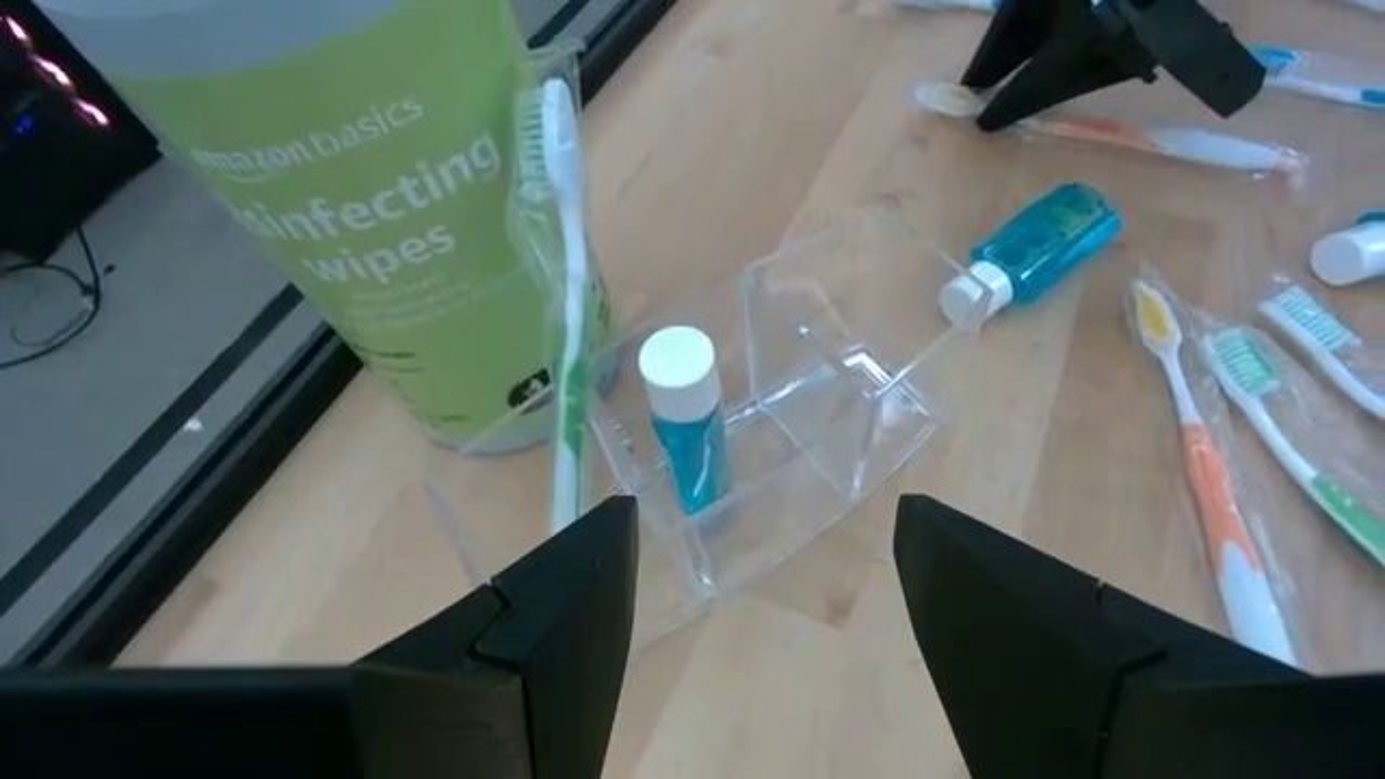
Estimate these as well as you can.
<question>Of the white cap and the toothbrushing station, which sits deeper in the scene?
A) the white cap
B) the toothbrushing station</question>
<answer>B</answer>
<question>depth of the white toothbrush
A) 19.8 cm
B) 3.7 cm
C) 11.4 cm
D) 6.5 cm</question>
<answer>A</answer>
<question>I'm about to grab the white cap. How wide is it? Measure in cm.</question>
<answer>2.1 cm</answer>
